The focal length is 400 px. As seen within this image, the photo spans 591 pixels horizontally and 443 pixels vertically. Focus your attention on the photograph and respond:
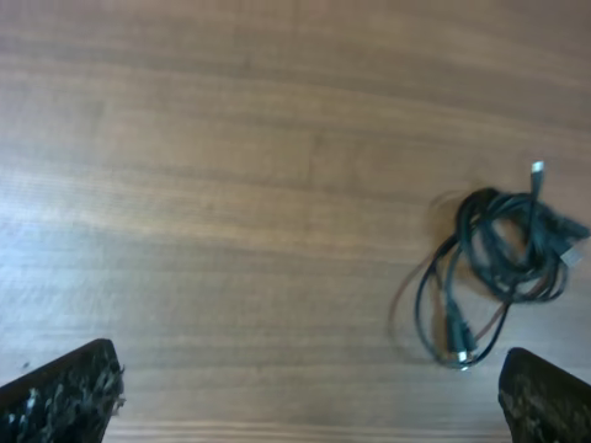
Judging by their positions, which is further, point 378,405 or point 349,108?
point 349,108

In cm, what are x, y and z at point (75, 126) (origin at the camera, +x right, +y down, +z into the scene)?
(-16.0, -6.9, 29.7)

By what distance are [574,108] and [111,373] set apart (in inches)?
18.95

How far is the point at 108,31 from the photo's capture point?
12.66 inches

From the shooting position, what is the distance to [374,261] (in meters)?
0.315

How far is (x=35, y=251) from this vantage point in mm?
270

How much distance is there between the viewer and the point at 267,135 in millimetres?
325

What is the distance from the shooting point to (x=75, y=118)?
29.8cm

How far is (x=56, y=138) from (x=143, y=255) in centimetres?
10.6

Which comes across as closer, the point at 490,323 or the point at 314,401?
the point at 314,401

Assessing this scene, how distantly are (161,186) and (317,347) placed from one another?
6.43 inches

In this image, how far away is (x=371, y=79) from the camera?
1.180 feet

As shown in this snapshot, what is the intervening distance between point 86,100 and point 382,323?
0.913 ft

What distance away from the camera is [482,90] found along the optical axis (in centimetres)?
38.3

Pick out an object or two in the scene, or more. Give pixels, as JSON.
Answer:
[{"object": "cables", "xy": [475, 234]}]

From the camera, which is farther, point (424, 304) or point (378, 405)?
point (424, 304)

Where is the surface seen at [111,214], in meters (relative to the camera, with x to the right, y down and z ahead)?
(-0.129, -0.005, 0.286)

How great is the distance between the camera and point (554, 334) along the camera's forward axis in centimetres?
33.0
